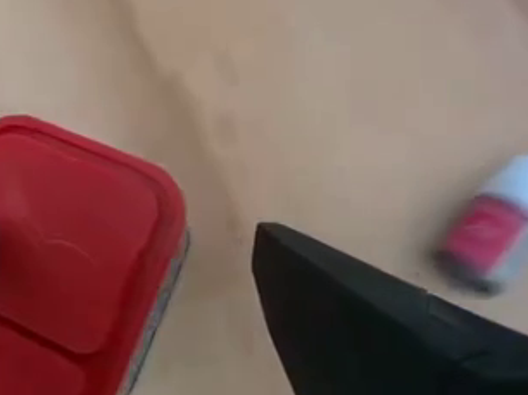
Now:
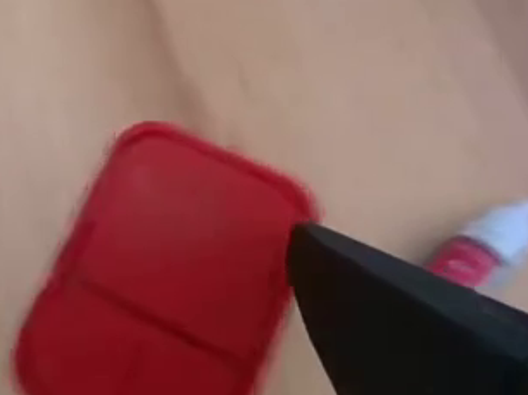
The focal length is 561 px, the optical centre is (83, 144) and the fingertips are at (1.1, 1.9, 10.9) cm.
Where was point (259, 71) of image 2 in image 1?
[243, 50]
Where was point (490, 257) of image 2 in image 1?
[516, 214]
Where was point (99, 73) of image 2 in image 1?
[75, 80]
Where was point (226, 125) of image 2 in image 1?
[215, 112]
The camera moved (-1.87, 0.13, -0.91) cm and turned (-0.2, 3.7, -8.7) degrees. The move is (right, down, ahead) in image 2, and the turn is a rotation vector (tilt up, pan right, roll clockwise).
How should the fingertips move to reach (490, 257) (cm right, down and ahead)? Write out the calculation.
In image 1: (516, 214)
Lens distortion: small
With the camera's turn undone = (516, 214) rotated by (0.2, -3.7, 8.7) degrees = (446, 268)
Shift in x = 446 - 490 = -44 px
Pixels from centre = 446 - 83 = 363 px
Depth = (focal length * move right - pixels from centre * move ahead) / shift = (561 * (-1.87) - 363 * (-0.91)) / (-44) = (-1049.07 - (-330.33)) / (-44) = -718.74 / (-44) = 16.3 cm
Right of the camera ≈ 12.0 cm
Down from the camera ≈ 3.4 cm
Offset = (right, down, depth) - fingertips = (12.0, 3.4, 16.3) - (1.1, 1.9, 10.9) = (10.9, 1.5, 5.4) cm
Between the fingers? no
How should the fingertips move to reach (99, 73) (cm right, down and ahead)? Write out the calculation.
In image 1: (75, 80)
Lens distortion: small
With the camera's turn undone = (75, 80) rotated by (0.2, -3.7, 8.7) degrees = (49, 75)
Shift in x = 49 - 99 = -50 px
Pixels from centre = 49 - 83 = -34 px
Depth = (focal length * move right - pixels from centre * move ahead) / shift = (561 * (-1.87) - (-34) * (-0.91)) / (-50) = (-1049.07 - 30.94) / (-50) = -1080.01 / (-50) = 21.6 cm
Right of the camera = (x - centre x) * depth / focal length = (99 - 83) * 21.6 / 561 = 0.6 cm
Down from the camera = (y - centre y) * depth / focal length = (73 - 144) * 21.6 / 561 = -2.7 cm
Offset = (right, down, depth) - fingertips = (0.6, -2.7, 21.6) - (1.1, 1.9, 10.9) = (-0.5, -4.6, 10.7) cm
Between the fingers? no
